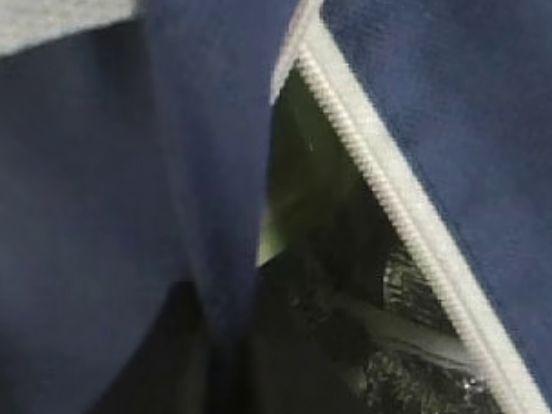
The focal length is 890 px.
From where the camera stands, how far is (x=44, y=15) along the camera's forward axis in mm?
100

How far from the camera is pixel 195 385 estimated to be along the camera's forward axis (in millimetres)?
90

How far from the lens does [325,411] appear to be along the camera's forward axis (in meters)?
0.087

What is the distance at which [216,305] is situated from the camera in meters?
0.106

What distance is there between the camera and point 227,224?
109 mm
